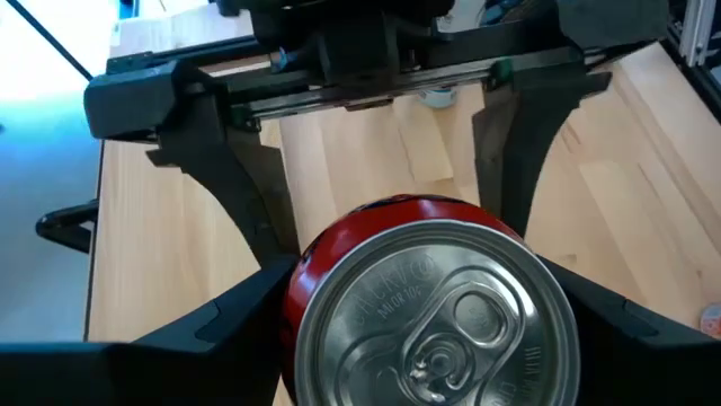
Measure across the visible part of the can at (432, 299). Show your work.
Actual size ≈ 5.7 cm
Edge pixels: (285, 299), (566, 299)
Size in the image = 566 − 285 = 281 px
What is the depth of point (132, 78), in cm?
11.6
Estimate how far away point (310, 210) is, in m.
0.412
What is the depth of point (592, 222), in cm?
39.0
